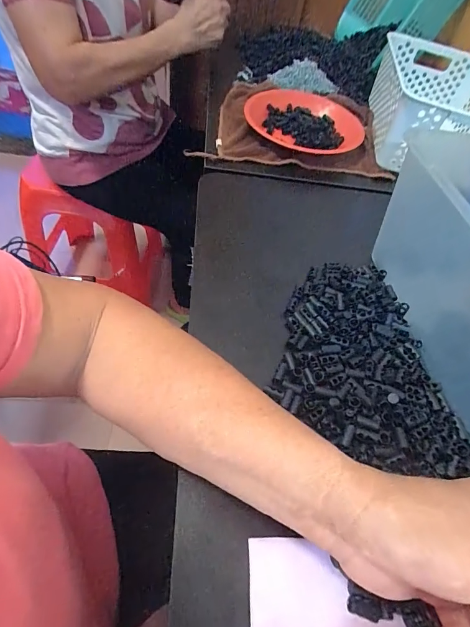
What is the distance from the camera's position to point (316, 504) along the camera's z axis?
7.69 inches

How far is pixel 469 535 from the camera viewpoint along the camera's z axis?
16.7 cm

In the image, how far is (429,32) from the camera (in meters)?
0.799

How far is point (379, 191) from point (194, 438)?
49.5 centimetres

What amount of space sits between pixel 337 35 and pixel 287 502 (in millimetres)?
1298

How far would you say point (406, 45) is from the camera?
68.9 cm

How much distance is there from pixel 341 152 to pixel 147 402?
0.509m

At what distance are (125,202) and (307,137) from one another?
466mm

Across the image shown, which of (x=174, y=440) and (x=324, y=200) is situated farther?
(x=324, y=200)

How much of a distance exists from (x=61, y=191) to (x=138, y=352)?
2.558 ft

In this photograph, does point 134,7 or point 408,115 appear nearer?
point 408,115

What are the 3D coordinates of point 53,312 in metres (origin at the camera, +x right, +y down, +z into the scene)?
(-0.124, -0.001, 0.245)

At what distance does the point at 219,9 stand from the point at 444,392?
2.522ft

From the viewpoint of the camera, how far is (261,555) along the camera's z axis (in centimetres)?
23.7

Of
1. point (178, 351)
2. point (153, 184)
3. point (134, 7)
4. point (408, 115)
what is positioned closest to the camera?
point (178, 351)

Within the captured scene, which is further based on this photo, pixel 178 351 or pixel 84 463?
pixel 84 463

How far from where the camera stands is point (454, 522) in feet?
0.563

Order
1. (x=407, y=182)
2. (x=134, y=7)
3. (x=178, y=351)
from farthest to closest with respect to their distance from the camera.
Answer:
(x=134, y=7) > (x=407, y=182) > (x=178, y=351)

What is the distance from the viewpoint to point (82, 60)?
54.0 centimetres

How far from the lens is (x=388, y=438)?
11.26 inches

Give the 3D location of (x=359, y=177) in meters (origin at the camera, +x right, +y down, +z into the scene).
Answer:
(0.198, -0.217, 0.571)

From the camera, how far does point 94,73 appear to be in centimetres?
56.0

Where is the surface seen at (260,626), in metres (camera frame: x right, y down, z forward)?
(0.015, 0.187, 0.214)
